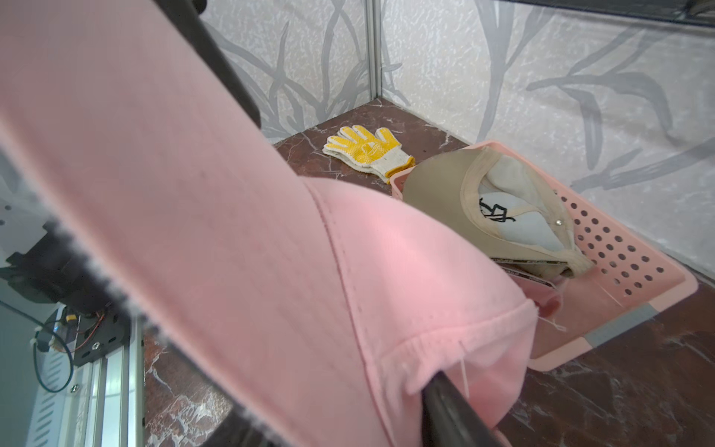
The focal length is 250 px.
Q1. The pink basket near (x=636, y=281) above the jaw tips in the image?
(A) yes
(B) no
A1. (A) yes

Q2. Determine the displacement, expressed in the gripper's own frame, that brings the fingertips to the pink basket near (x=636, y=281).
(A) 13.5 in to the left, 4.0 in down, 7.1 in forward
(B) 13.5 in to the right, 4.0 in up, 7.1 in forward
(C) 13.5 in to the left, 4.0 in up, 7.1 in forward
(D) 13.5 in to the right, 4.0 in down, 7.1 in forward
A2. (D) 13.5 in to the right, 4.0 in down, 7.1 in forward

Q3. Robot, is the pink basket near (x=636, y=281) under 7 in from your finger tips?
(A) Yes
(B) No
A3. (B) No

